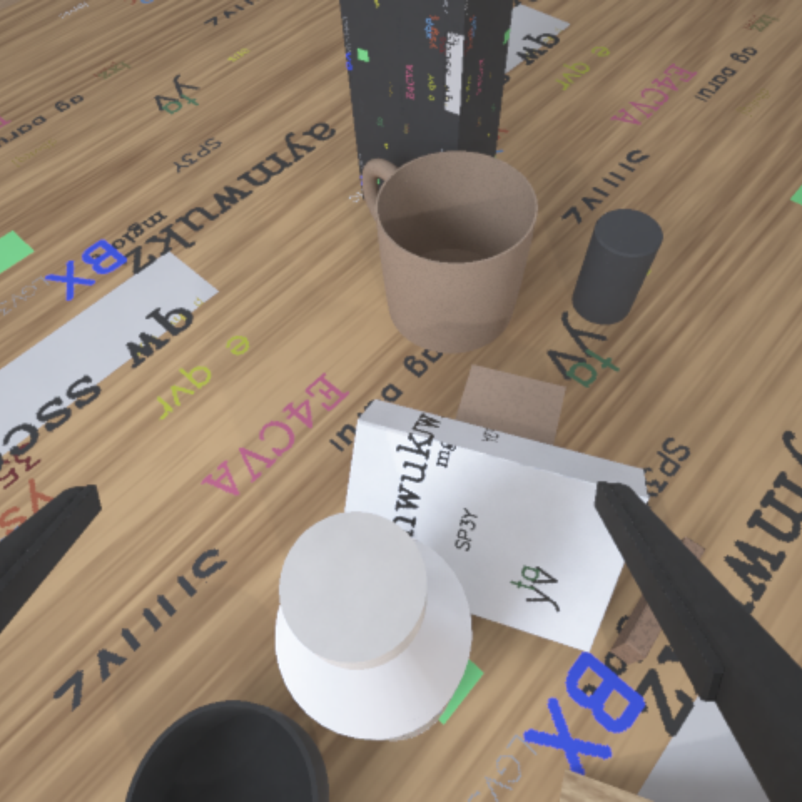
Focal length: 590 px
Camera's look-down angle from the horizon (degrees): 60
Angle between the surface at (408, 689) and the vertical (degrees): 23
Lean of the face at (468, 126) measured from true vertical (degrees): 0
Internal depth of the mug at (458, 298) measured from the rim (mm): 71
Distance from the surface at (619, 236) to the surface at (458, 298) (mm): 91
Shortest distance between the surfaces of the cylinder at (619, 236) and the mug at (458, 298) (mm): 33
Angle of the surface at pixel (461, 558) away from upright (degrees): 38
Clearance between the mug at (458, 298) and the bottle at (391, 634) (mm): 145
